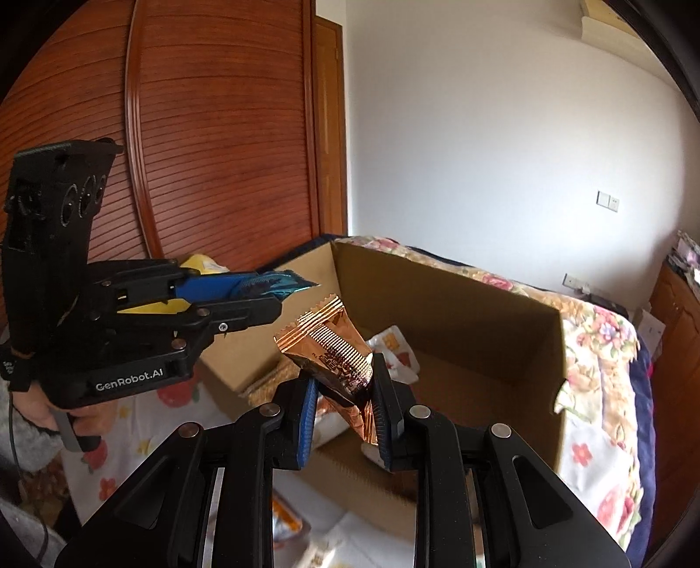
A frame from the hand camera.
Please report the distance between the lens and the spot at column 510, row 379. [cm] Approximately 27.5 cm.
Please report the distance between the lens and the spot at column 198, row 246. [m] 0.756 m from the camera.
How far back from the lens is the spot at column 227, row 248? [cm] About 84.8 cm.
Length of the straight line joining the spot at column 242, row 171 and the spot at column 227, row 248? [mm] Best guess: 266 mm.
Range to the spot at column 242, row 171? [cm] 79.7 cm from the camera.
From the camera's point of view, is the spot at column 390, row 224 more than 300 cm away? nope
